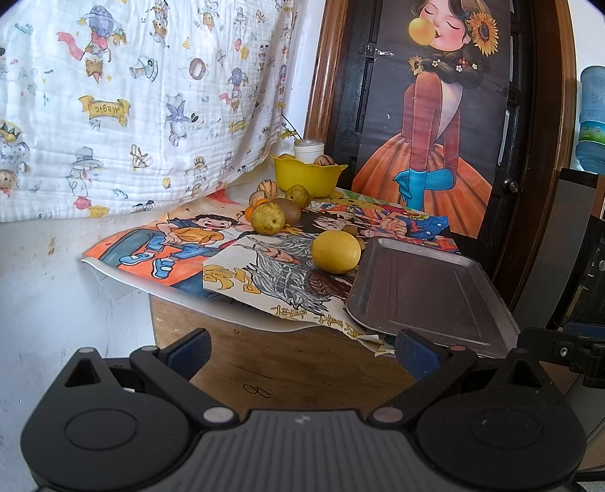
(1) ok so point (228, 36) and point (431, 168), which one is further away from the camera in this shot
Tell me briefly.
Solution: Probably point (431, 168).
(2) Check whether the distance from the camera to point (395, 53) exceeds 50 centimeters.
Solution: yes
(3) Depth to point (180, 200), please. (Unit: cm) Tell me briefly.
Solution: It's roughly 41.9 centimeters from the lens.
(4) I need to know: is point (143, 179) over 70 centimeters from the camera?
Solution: no
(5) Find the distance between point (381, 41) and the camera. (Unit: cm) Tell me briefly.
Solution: It's roughly 91.8 centimeters from the lens.
